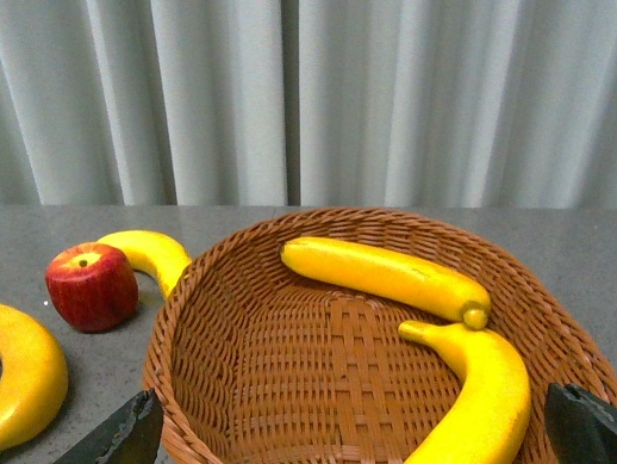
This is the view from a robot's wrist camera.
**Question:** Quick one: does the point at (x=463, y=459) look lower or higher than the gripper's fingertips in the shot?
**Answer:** The point at (x=463, y=459) is lower in the shot.

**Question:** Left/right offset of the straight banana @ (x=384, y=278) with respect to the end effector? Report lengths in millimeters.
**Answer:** 59 millimeters to the right or so.

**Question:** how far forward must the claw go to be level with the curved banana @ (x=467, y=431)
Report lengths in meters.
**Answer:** Roughly 0.093 meters ahead of the tips.

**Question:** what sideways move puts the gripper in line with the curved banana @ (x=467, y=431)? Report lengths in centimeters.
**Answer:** For the curved banana @ (x=467, y=431): 7.5 centimeters to the right.

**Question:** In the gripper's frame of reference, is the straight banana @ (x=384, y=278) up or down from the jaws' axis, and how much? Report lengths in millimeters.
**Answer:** The gripper's vertical error to the straight banana @ (x=384, y=278), expressed in its own frame, is 114 millimeters down.

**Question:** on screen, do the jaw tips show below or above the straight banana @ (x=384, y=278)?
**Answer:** The jaw tips appear below the straight banana @ (x=384, y=278) in the picture.

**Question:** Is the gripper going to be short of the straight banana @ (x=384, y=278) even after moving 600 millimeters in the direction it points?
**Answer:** no

